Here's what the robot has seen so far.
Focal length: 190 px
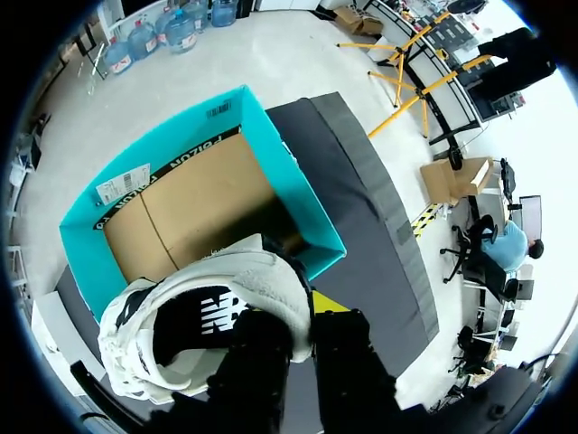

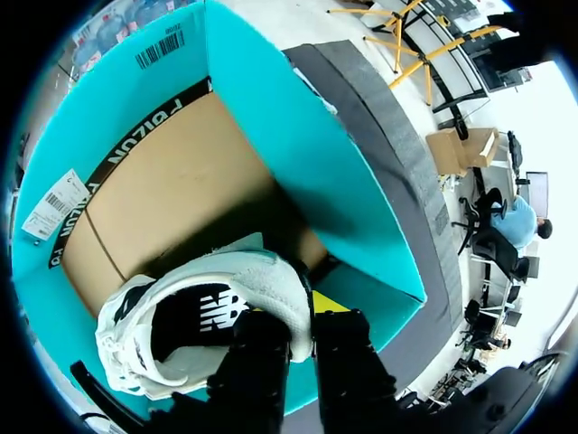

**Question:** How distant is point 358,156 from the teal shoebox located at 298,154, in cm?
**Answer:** 5.8 cm

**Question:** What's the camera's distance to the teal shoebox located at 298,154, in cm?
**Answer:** 12.8 cm

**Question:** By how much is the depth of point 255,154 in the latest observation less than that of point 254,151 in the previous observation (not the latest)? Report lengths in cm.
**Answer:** 13.7 cm

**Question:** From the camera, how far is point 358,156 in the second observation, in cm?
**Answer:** 8.2 cm

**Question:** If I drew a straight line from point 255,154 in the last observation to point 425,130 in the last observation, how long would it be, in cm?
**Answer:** 182.1 cm

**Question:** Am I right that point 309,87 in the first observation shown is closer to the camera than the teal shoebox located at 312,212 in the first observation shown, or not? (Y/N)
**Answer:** N

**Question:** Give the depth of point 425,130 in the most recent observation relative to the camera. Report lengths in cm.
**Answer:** 133.9 cm

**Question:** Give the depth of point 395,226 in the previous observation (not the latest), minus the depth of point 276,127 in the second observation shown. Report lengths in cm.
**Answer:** 34.9 cm

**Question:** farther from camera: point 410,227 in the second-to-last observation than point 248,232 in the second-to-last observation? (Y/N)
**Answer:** Y

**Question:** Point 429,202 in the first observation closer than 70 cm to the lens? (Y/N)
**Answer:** N

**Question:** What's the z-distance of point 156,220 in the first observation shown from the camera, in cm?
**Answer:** 29.6 cm

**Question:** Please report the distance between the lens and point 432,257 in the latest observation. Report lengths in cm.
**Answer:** 34.2 cm

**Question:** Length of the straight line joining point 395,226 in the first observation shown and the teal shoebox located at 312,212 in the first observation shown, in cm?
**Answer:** 31.4 cm

